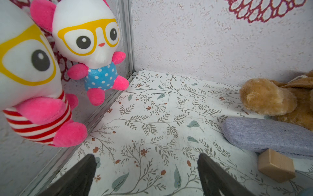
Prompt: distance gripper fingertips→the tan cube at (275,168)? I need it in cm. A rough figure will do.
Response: 21

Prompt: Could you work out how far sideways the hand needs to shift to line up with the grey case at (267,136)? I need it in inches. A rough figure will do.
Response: right: 8

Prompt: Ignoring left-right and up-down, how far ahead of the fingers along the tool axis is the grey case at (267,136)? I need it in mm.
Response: 79

